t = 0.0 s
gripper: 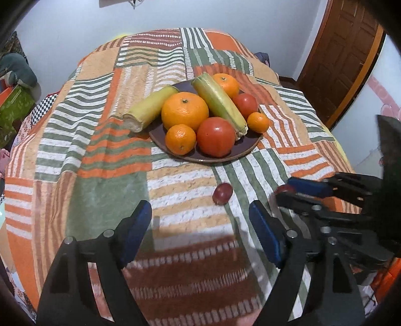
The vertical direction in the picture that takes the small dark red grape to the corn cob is up.
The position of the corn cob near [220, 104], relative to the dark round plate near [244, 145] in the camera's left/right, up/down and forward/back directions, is 35 millimeters left, 56 millimeters up and 10 millimeters back.
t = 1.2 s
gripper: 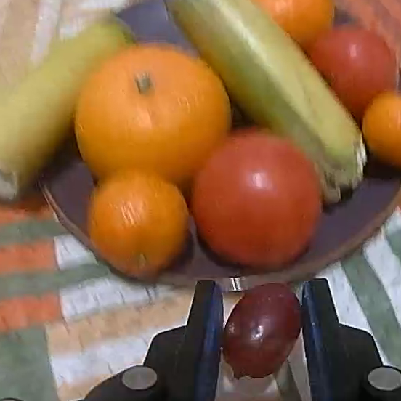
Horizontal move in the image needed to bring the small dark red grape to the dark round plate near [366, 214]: right.
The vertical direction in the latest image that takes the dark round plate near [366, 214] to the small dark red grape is down.
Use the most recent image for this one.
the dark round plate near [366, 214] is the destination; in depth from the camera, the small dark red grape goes farther
